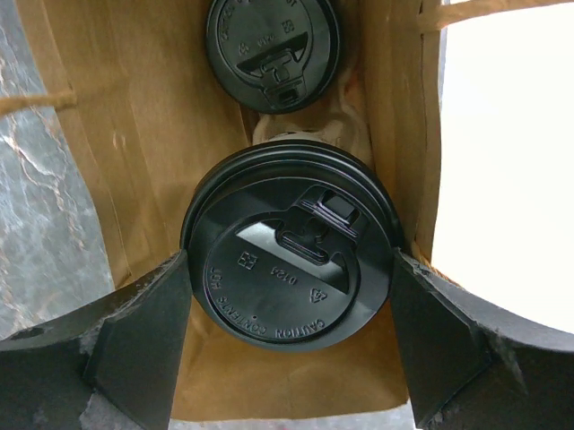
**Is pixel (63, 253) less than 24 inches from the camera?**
Yes.

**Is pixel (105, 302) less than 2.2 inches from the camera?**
No.

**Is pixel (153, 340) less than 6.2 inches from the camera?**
Yes.

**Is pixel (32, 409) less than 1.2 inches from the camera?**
No.

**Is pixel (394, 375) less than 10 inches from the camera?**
Yes.

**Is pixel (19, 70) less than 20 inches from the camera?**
Yes.

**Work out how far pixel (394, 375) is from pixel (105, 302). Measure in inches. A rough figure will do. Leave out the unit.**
5

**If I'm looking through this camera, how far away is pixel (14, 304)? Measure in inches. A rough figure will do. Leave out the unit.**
11

